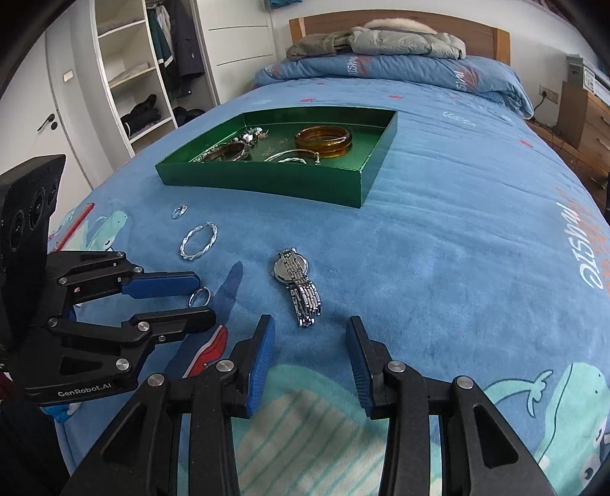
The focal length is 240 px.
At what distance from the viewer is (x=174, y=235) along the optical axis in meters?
0.20

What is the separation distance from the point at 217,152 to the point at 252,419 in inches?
13.24

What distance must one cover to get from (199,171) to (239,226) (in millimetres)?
112

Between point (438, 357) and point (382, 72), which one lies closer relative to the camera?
point (438, 357)

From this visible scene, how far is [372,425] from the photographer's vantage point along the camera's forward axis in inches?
3.38

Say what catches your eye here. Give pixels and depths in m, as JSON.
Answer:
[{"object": "silver watch", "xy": [297, 282], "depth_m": 0.139}]

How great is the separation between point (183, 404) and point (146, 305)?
12.8cm

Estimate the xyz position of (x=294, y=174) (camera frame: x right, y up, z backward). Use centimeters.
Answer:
(-1.4, 7.2, -18.8)

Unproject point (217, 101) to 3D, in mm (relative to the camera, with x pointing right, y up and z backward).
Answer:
(-631, 1073, -1231)

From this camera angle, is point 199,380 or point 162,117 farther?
point 162,117

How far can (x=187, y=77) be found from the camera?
1.00 metres

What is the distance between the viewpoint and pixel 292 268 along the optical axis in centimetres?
14.7

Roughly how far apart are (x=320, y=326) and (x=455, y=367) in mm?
78

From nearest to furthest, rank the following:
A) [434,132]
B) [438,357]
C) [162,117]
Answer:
1. [438,357]
2. [434,132]
3. [162,117]

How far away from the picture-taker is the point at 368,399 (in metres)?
0.07

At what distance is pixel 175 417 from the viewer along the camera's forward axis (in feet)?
0.19

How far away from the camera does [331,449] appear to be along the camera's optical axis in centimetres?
8.2

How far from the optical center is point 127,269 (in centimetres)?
12.6
